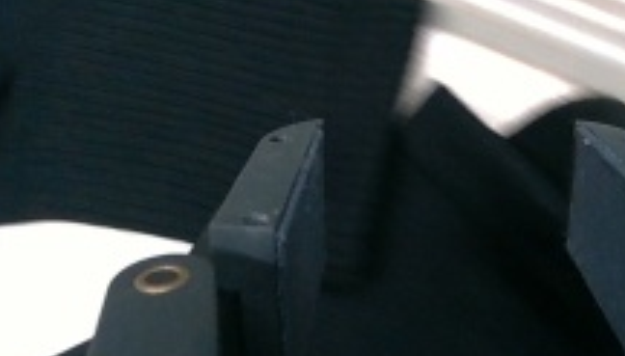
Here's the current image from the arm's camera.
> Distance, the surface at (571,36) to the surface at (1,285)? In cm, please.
Straight line: 16.1 centimetres.
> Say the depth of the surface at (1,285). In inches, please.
7.0 inches.
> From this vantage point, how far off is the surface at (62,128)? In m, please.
Depth: 0.178 metres.
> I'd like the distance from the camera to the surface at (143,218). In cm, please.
I'd say 17.0 centimetres.
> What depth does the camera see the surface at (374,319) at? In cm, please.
Maybe 15.4 centimetres.
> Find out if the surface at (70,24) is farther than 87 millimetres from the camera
Yes.
